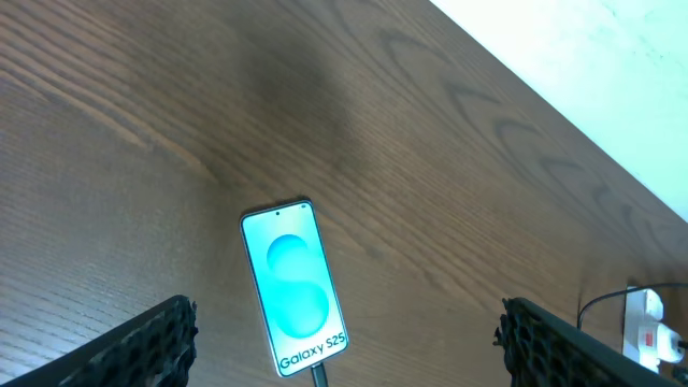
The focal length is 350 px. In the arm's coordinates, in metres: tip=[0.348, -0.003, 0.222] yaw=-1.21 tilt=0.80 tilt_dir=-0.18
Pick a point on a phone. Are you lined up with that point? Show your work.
Phone: at (285, 252)
Going straight down, the gripper lands at: (216, 282)
Error right in the image ≈ 0.056 m
Error up in the image ≈ 0.027 m
Image right, in the arm's axes = (cos(yaw), sin(yaw)) = (cos(-1.21), sin(-1.21)) = (0.353, -0.936)
Image up, in the arm's axes = (-sin(yaw), cos(yaw)) = (0.936, 0.353)
Move = error right × image right + error up × image up = 0.056 × (0.353, -0.936) + 0.027 × (0.936, 0.353) = (0.045, -0.043) m
Goal = tip + move = (0.348, -0.003) + (0.045, -0.043) = (0.393, -0.046) m
Length of the move = √(0.045² + (-0.043)²) = 0.062 m
Lined up (within 0.02 m)? 0.062 ≥ 0.02, so no
